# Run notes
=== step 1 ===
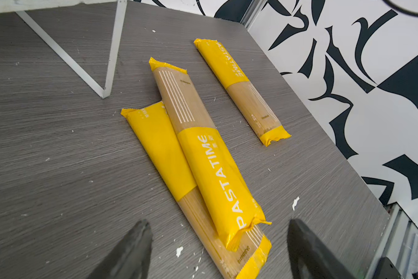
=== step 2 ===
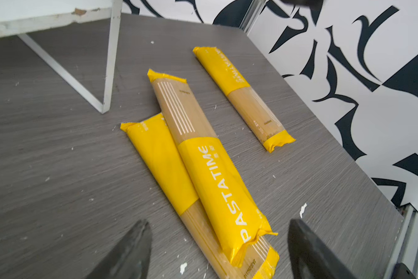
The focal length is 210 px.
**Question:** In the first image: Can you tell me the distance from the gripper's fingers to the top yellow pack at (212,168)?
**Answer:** Approximately 7.4 in.

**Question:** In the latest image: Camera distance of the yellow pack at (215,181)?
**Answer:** Somewhere near 10.8 in.

